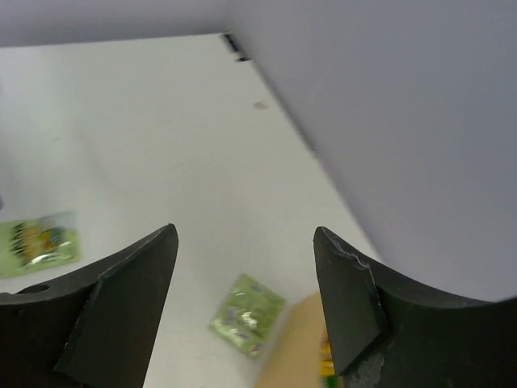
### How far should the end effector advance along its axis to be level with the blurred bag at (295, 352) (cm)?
Roughly 2.6 centimetres.

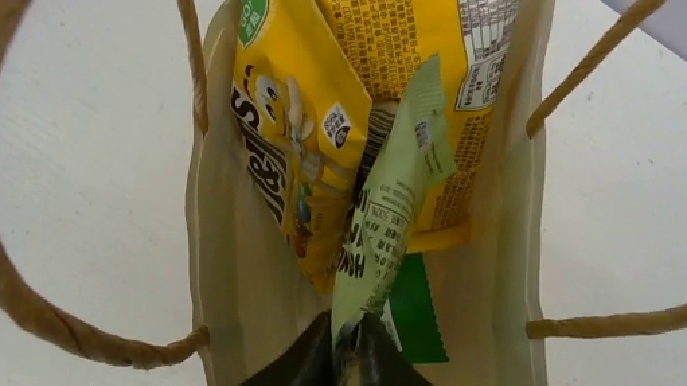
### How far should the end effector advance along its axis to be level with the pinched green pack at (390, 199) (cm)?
Roughly 1.0 centimetres.

